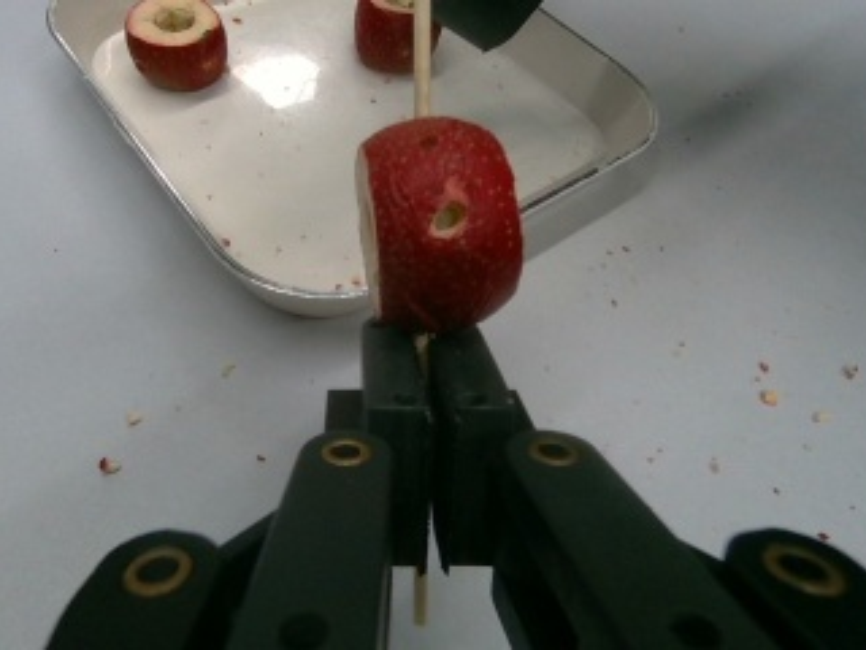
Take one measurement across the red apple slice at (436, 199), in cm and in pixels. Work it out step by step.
Real size ~ 3.0 cm
Opposite edges: (425, 117), (455, 329)
Size in the image = sqrt((455 - 425)**2 + (329 - 117)**2) = 214 px
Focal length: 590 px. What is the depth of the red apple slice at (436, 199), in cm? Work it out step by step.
Distance from the camera = focal length * real size / size in the image = 590 * 3.0 / 214 = 8.3 cm
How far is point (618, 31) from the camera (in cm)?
24.3
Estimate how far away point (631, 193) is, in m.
0.19
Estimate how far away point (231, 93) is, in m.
0.19
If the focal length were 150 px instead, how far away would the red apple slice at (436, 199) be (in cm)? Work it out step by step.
Distance from the camera = focal length * real size / size in the image = 150 * 3.0 / 214 = 2.1 cm
